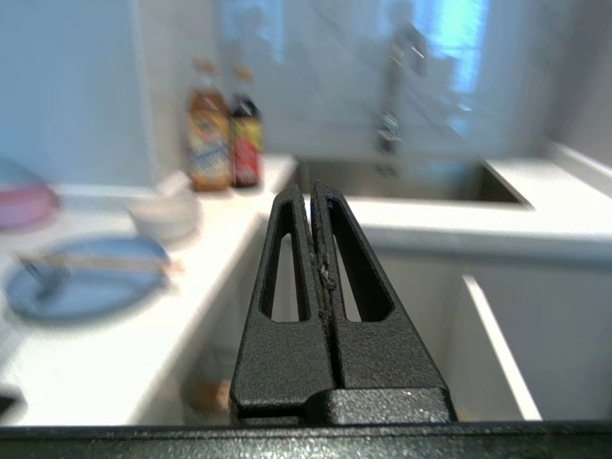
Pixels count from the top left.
How far away from the viewer does point (x=273, y=78) sit in centimetres? -> Measured from the camera, point (x=273, y=78) is 121 cm away.
Point (x=66, y=226) and point (x=545, y=55): which is further from the camera? -> As for point (x=66, y=226) and point (x=545, y=55), the farther away is point (x=545, y=55).
Estimate the distance between the camera and point (x=215, y=187). Measure in centimetres. -> Point (x=215, y=187) appears at a camera distance of 81 cm.
Check which of point (x=6, y=299) and point (x=414, y=74) is farther from the camera. -> In this photo, of point (x=6, y=299) and point (x=414, y=74), the more distant one is point (x=414, y=74).
Give me the depth of point (x=550, y=332). Measure in centimetres. -> Point (x=550, y=332) is at a depth of 80 cm.
how far away is point (x=66, y=226) from point (x=545, y=55)
Measure in centimetres. -> As the crow flies, point (x=545, y=55) to point (x=66, y=226) is 118 cm.
